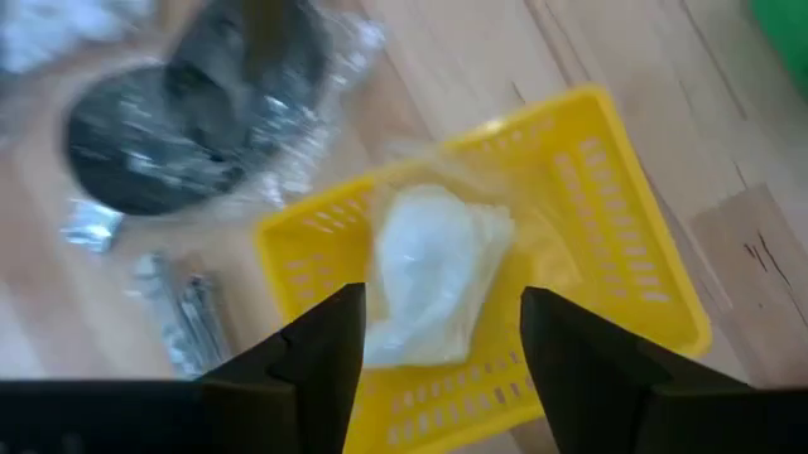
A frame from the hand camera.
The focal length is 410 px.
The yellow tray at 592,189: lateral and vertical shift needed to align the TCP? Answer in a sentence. To center the yellow tray at 592,189 on the tool axis, the gripper moves 7.3 cm to the right and 0.8 cm up.
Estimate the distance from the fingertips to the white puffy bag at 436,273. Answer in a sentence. Right now, the white puffy bag at 436,273 is 4.8 cm from the gripper tips.
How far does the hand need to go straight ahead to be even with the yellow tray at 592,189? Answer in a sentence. The forward offset of the yellow tray at 592,189 from the gripper's fingertips along the tool axis is 8.1 cm.
